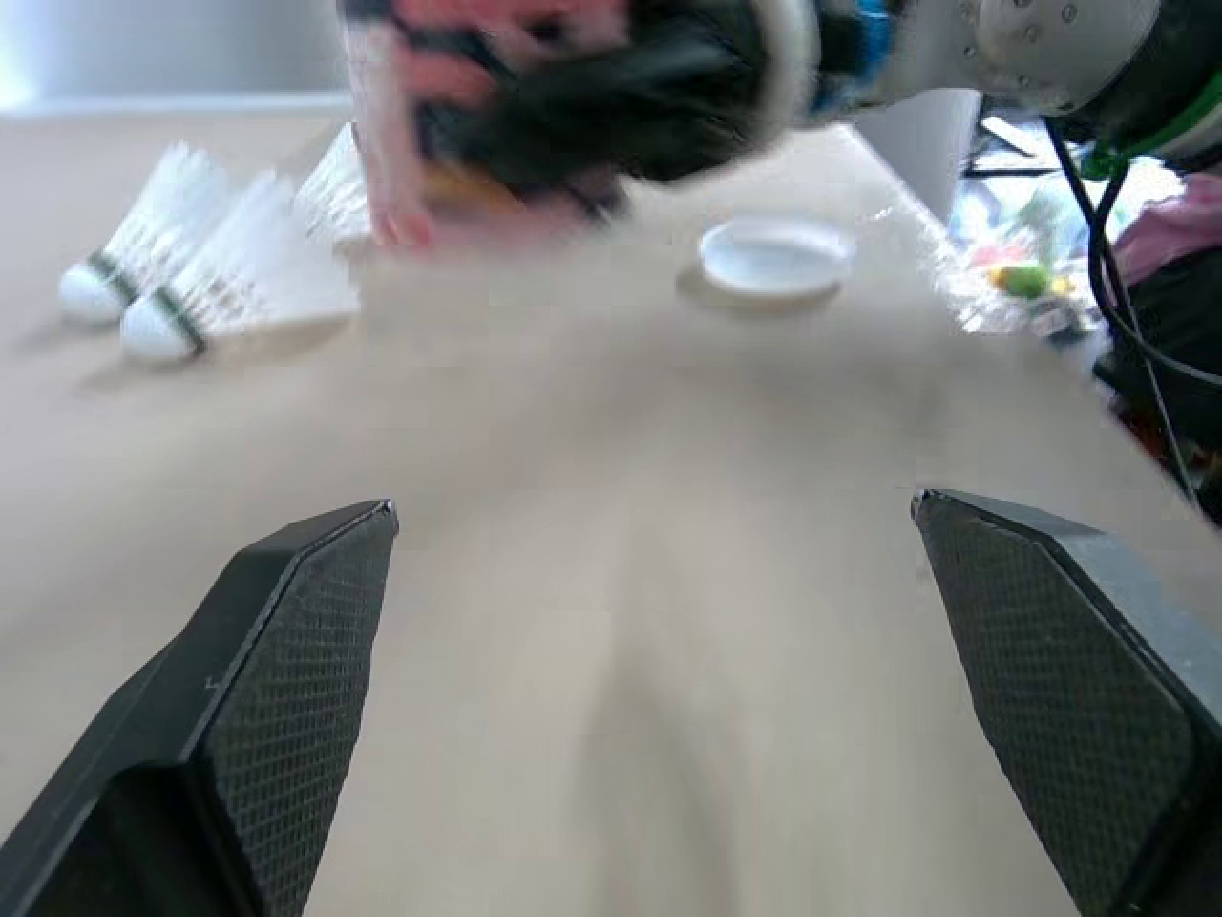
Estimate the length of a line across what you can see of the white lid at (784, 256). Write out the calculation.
True size ≈ 7.2 cm
Opposite edges: (701, 256), (854, 256)
Size in the image = 854 − 701 = 153 px
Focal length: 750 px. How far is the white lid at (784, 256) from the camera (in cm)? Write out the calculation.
Depth = focal length × true size / size in the image = 750 × 7.2 / 153 = 35.3 cm
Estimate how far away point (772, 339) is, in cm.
28.8
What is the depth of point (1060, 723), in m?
0.071
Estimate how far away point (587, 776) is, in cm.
14.0
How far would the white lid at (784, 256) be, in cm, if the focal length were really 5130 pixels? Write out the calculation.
Depth = focal length × true size / size in the image = 5130 × 7.2 / 153 = 241.4 cm
